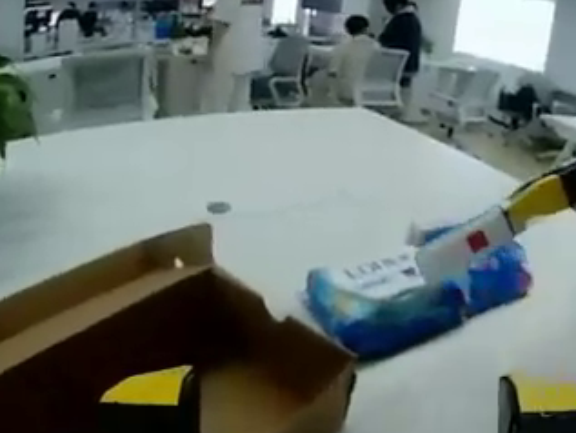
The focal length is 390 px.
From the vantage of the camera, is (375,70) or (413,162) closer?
(413,162)

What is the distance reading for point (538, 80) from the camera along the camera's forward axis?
12.915 ft

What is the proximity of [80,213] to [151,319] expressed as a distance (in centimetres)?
36.6

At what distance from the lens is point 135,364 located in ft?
0.961

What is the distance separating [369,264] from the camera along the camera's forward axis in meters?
0.383

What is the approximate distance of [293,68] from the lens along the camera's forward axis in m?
3.335

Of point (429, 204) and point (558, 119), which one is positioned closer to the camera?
point (429, 204)

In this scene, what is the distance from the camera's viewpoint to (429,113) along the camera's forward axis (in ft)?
11.481

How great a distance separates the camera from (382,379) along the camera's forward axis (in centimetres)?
32.8

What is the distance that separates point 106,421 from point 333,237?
0.484m

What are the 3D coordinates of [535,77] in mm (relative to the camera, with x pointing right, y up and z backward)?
(3112, 1816, -3977)

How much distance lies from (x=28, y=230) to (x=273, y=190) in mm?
428

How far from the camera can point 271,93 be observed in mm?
2984

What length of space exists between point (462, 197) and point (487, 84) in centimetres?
327.6

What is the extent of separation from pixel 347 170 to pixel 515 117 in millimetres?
4248

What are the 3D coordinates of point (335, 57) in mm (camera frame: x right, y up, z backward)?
(393, 1419, -3225)

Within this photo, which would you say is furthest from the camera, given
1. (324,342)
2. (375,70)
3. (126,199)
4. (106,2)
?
(106,2)

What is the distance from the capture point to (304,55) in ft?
10.772

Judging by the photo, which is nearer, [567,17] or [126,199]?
[126,199]

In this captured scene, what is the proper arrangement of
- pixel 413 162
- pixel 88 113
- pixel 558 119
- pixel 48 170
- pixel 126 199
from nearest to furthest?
pixel 126 199
pixel 48 170
pixel 413 162
pixel 88 113
pixel 558 119

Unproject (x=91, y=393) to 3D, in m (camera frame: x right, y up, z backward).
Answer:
(-0.165, -0.142, -0.263)

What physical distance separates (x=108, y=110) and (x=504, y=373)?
75.55 inches

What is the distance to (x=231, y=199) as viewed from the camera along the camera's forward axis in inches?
25.08
